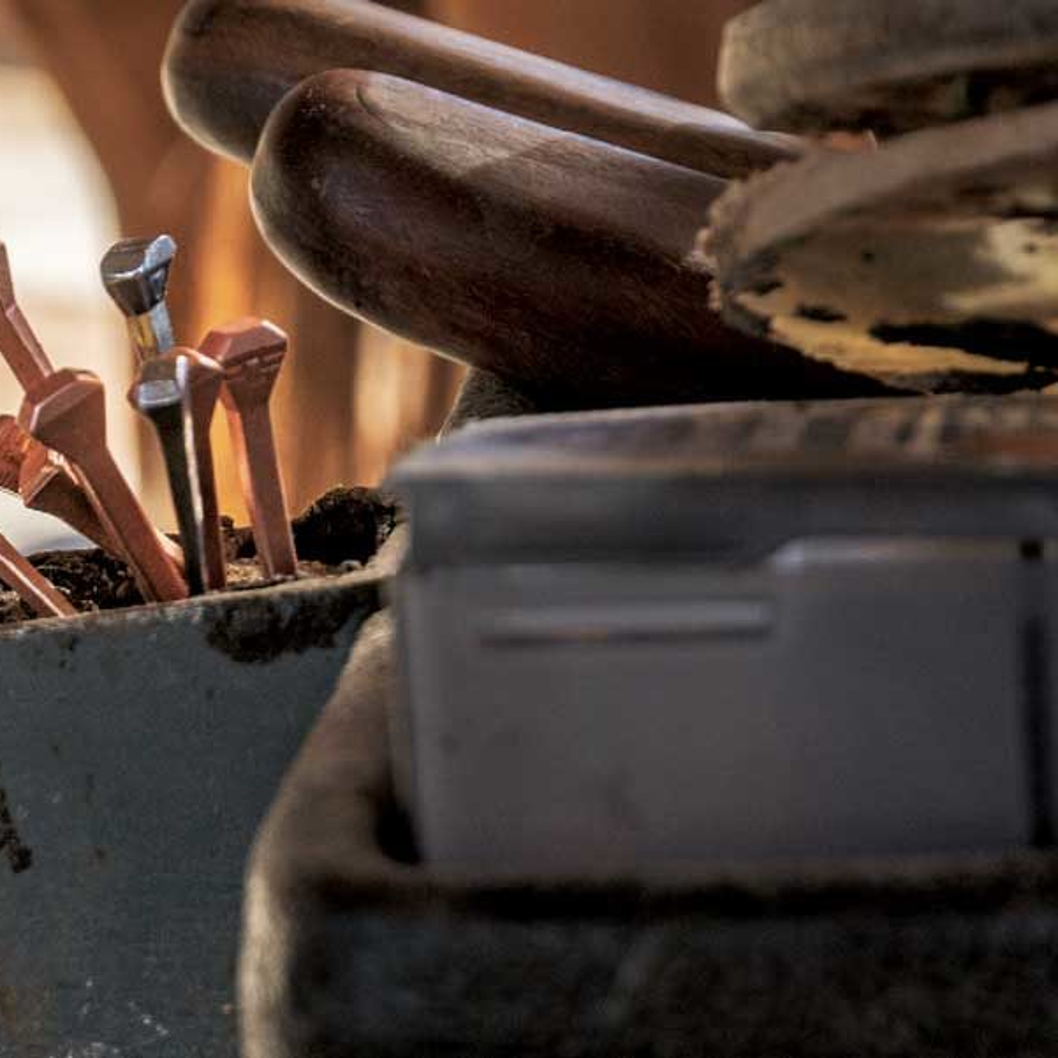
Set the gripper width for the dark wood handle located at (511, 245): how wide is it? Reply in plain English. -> It measures about 3.2 centimeters.
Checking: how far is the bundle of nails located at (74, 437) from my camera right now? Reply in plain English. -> 38.0 centimeters from the camera.
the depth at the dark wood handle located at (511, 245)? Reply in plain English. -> 40.5 centimeters from the camera.
